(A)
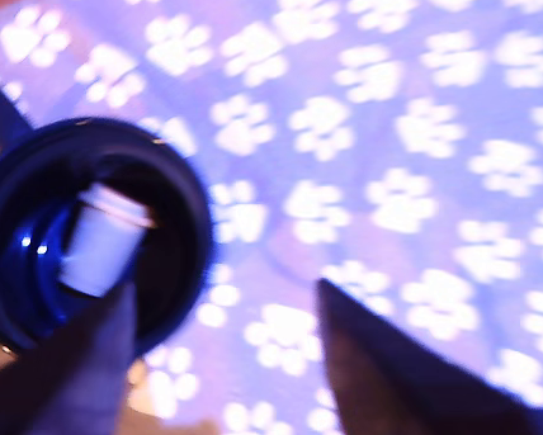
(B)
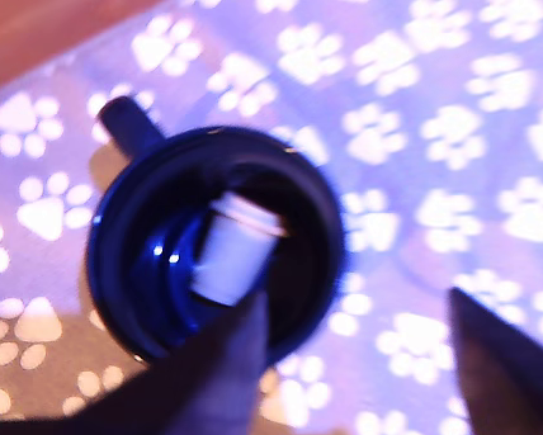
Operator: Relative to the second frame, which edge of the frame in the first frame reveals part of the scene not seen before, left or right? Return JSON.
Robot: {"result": "right"}
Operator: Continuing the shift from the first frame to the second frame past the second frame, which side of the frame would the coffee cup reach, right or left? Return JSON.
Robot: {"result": "right"}
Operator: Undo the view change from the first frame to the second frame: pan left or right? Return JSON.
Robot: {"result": "right"}
